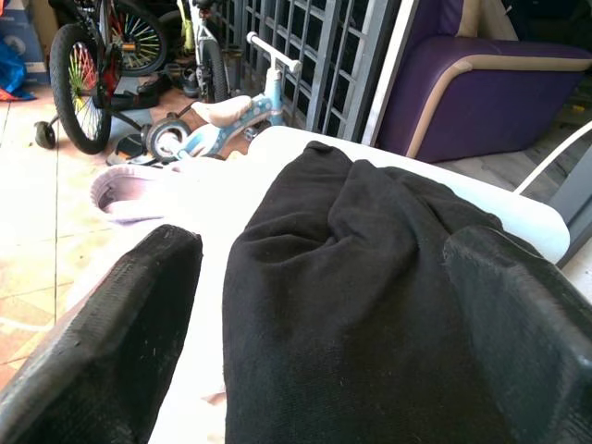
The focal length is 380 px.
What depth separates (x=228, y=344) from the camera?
13.9 cm

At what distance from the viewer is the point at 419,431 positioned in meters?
0.110

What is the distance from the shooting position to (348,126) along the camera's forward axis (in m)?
1.257

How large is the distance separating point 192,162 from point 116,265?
0.962 ft

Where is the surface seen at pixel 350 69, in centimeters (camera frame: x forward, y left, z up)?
(125.0, -18.8, 48.6)

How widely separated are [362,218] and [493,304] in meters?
0.121

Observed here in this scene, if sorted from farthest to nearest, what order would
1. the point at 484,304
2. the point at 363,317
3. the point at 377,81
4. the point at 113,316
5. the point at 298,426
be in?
the point at 377,81, the point at 363,317, the point at 298,426, the point at 484,304, the point at 113,316

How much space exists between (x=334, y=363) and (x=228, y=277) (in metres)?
0.064

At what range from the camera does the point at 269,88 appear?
1.384m

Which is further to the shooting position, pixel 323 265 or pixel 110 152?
pixel 110 152

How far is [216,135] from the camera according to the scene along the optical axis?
1.307 meters

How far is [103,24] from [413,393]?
5.543ft

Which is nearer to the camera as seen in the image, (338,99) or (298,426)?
(298,426)

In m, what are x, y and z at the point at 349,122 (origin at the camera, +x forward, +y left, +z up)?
(1.250, -0.184, 0.311)

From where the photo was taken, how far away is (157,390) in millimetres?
73

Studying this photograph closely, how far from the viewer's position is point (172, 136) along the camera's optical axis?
1393mm

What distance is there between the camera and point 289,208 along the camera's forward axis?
8.47 inches

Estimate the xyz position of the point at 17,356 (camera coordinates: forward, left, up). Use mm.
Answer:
(858, 623, -317)

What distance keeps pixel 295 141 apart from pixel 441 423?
38.9 cm

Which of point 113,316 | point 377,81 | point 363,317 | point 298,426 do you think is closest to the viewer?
point 113,316

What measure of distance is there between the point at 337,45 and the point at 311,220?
3.908 ft

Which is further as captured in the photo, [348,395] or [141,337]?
[348,395]

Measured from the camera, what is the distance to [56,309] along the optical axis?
3.107 feet
